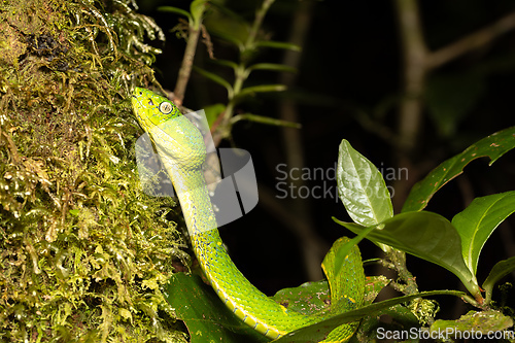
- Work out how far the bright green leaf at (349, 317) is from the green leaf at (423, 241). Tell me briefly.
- About 4.0 centimeters.
